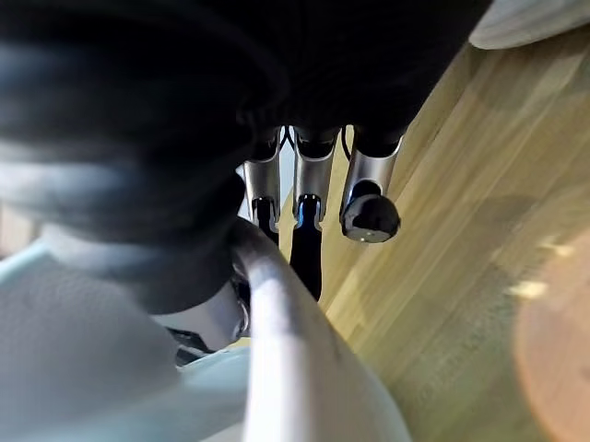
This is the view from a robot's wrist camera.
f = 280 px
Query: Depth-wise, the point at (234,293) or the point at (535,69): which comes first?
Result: the point at (234,293)
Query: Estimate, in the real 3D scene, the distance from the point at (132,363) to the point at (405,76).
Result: 11 centimetres
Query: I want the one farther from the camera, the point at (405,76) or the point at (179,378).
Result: the point at (179,378)
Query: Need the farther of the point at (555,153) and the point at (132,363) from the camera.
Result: the point at (555,153)
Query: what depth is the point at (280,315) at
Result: 7 centimetres
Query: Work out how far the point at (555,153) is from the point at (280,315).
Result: 13 centimetres
